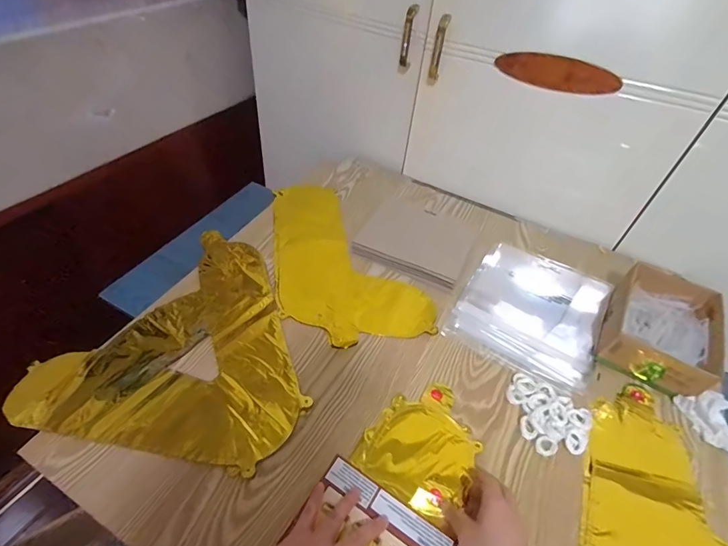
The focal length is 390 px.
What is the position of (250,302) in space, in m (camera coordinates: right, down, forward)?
(-0.180, 0.046, 0.614)

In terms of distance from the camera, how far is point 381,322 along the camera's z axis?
0.62m

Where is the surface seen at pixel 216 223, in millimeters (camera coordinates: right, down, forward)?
(-291, -97, 763)

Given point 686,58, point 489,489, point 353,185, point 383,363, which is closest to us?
point 489,489

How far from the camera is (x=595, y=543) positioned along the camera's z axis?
44.4 cm

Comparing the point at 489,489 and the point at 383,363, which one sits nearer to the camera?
the point at 489,489

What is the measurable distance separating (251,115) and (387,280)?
0.74 m

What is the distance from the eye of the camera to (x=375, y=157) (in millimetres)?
925

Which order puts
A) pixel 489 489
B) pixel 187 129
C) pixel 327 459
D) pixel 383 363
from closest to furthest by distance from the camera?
pixel 489 489, pixel 327 459, pixel 383 363, pixel 187 129

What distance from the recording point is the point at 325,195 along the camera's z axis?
2.599 ft

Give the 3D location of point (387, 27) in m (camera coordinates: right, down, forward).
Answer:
(0.075, -0.800, 1.304)

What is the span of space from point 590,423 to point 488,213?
0.45 meters

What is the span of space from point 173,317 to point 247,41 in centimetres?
82.4

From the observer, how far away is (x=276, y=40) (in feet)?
3.74

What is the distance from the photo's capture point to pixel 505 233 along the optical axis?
0.81m

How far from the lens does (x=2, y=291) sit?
34.43 inches

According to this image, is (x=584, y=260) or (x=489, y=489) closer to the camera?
(x=489, y=489)

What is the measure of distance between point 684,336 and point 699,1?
1.591ft

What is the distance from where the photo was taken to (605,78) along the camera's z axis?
25.62 inches

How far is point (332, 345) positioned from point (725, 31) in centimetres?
71.4

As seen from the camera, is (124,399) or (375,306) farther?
(375,306)

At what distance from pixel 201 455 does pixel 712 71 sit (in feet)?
2.90

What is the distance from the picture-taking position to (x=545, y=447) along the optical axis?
50.7 centimetres
